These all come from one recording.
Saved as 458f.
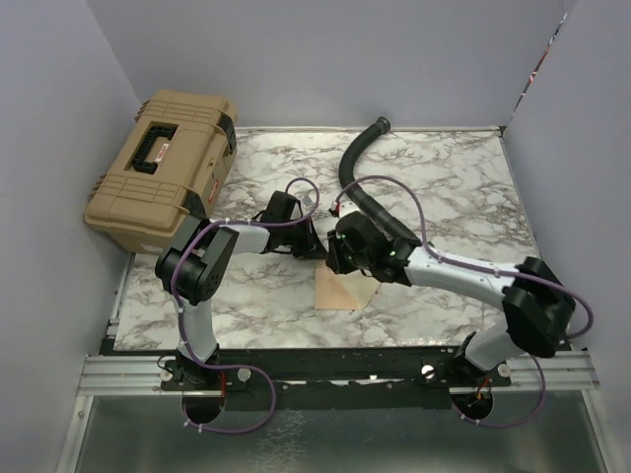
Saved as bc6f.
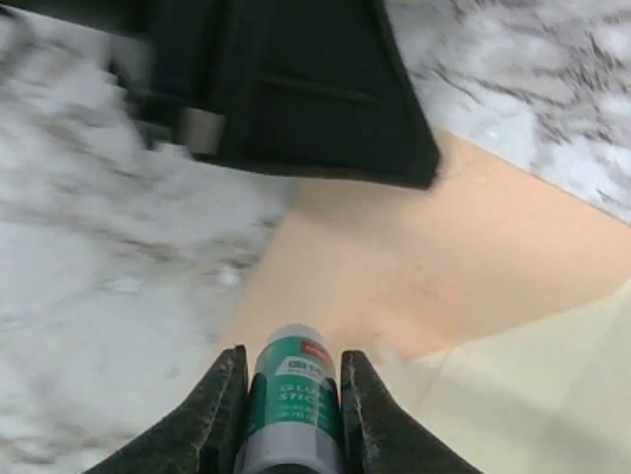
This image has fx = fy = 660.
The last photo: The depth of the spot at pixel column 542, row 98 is 21.3 centimetres.
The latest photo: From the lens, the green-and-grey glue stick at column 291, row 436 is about 10.4 centimetres away.
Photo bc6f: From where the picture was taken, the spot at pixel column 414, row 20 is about 22.3 centimetres away.
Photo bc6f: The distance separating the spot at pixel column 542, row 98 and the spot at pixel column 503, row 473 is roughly 12.5 centimetres.
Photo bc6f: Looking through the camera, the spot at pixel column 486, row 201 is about 21.8 centimetres away.
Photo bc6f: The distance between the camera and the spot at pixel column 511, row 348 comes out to 21.7 centimetres.
